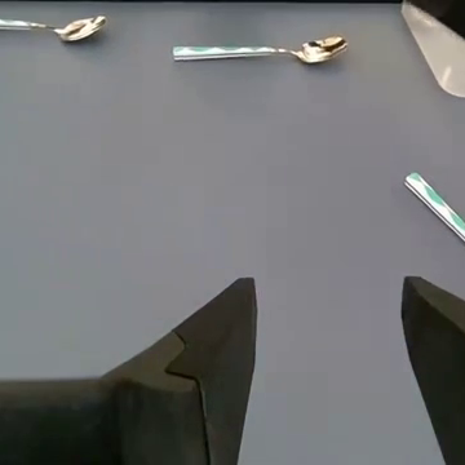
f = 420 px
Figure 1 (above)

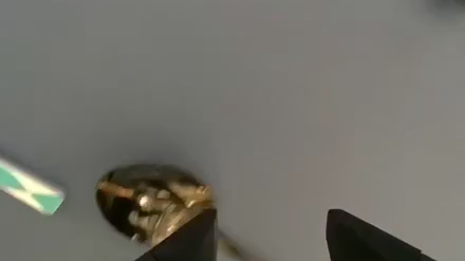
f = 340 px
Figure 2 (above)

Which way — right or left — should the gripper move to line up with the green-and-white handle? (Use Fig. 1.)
Right

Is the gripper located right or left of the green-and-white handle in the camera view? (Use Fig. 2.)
Right

